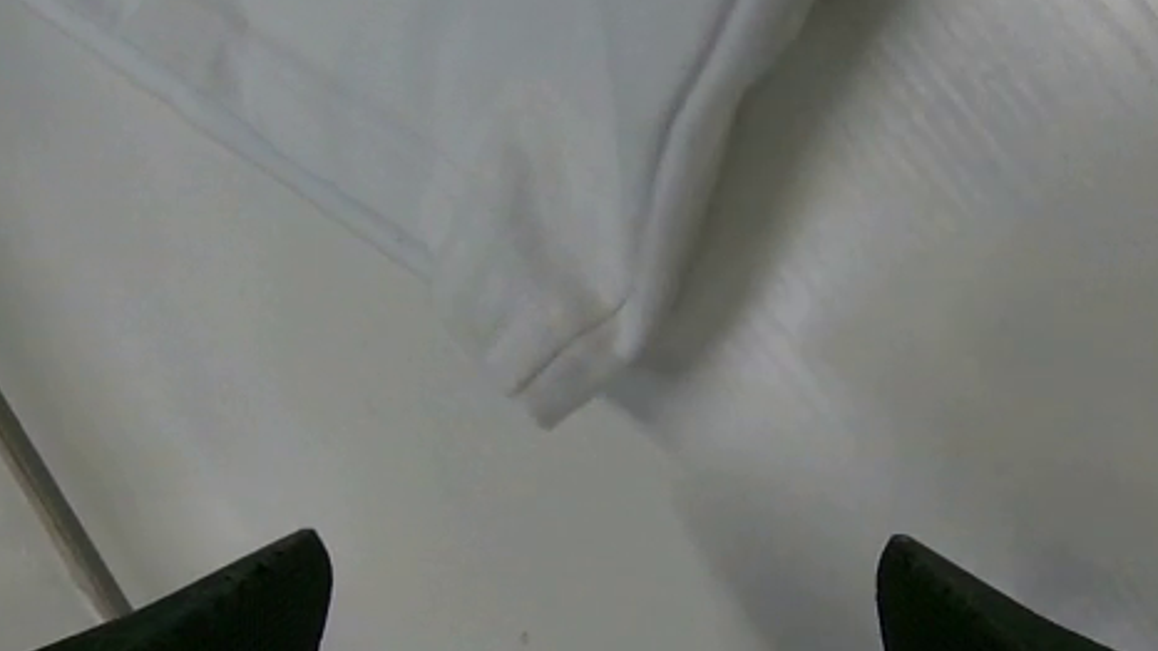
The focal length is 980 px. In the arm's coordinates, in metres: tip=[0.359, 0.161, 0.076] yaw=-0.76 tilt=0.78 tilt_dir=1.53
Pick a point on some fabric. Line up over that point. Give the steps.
Fabric: pixel (493, 45)
Going straight down, the gripper lands at: (777, 446)
Error right in the image ≈ -0.069 m
Error up in the image ≈ 0.078 m
Image right, in the arm's axes = (cos(yaw), sin(yaw)) = (cos(-0.76), sin(-0.76)) = (0.725, -0.689)
Image up, in the arm's axes = (-sin(yaw), cos(yaw)) = (0.689, 0.725)
Move = error right × image right + error up × image up = -0.069 × (0.725, -0.689) + 0.078 × (0.689, 0.725) = (0.004, 0.104) m
Target = tip + move = (0.359, 0.161) + (0.004, 0.104) = (0.363, 0.265) m
Distance to move = √(0.004² + 0.104²) = 0.104 m
Lined up to begin with (within 0.02 m)? 0.104 ≥ 0.02, so no
